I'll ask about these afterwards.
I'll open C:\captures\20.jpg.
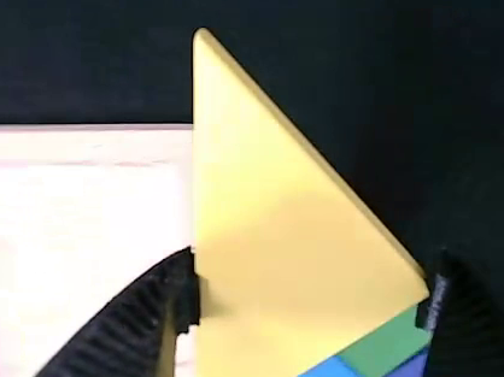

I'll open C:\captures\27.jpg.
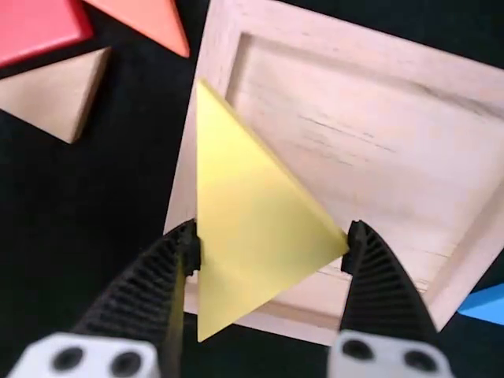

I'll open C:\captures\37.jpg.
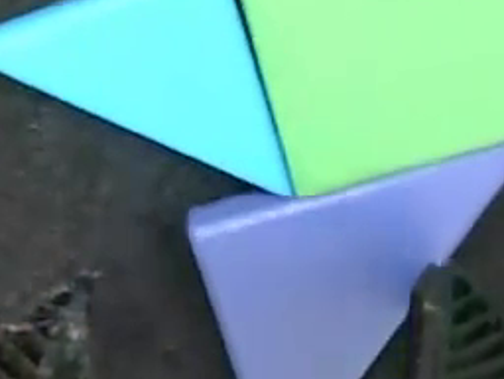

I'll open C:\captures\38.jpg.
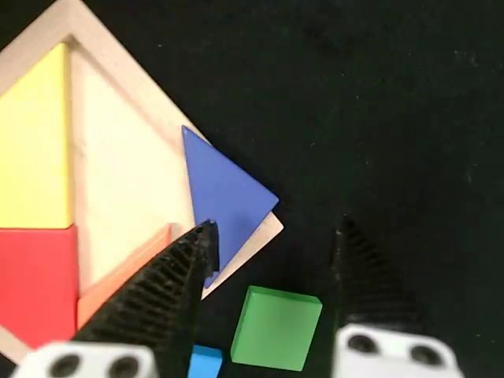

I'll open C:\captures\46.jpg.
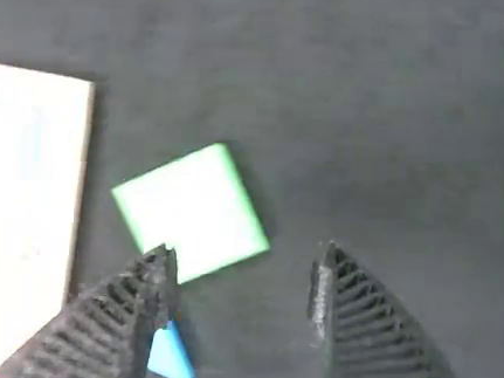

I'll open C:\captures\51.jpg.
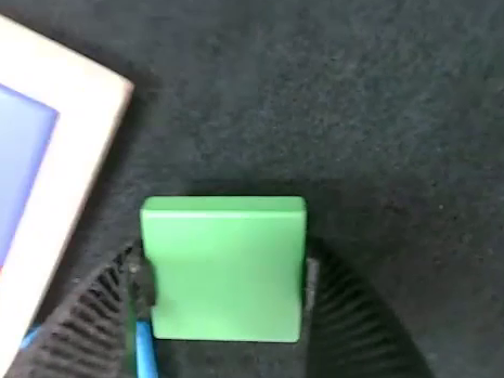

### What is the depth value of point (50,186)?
Close to 11.4 centimeters.

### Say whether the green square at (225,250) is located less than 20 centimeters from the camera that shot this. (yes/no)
yes

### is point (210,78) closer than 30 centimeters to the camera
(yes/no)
yes

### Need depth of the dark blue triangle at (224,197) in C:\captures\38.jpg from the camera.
Around 15.0 centimeters.

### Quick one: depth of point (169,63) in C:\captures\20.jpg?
It's 16.8 centimeters away.

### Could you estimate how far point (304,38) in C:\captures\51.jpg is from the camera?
The camera is 11.0 centimeters from point (304,38) in C:\captures\51.jpg.

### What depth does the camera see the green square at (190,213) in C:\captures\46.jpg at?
It's about 16.3 centimeters away.

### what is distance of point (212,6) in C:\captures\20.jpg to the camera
Estimated at 16.1 centimeters.

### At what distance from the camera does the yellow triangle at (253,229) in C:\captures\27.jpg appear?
Depth: 11.3 centimeters.

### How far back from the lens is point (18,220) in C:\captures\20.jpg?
Roughly 18.8 centimeters.

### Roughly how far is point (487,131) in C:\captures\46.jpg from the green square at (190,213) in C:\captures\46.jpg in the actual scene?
Just about 9.8 centimeters.

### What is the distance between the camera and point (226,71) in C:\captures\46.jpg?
Somewhere near 16.4 centimeters.

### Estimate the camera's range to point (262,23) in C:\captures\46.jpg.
That's 16.2 centimeters.

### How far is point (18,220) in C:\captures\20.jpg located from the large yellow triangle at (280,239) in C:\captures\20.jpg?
Around 10.8 centimeters, point to point.

